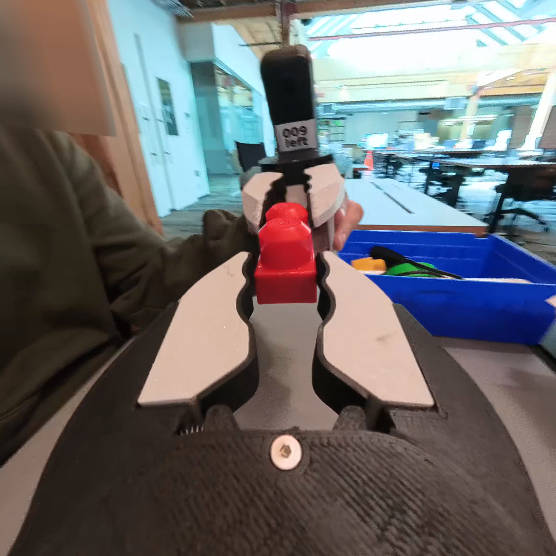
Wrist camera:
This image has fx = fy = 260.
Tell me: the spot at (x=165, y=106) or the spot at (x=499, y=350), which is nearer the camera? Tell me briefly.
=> The spot at (x=499, y=350) is in front.
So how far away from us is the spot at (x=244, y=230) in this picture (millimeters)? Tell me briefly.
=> Close to 328 mm.
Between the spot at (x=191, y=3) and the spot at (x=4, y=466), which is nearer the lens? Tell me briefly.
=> That would be the spot at (x=4, y=466).
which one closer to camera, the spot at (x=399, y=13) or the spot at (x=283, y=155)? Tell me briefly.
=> The spot at (x=283, y=155) is closest.
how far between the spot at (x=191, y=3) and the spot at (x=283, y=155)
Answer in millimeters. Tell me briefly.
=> They're about 5898 mm apart.
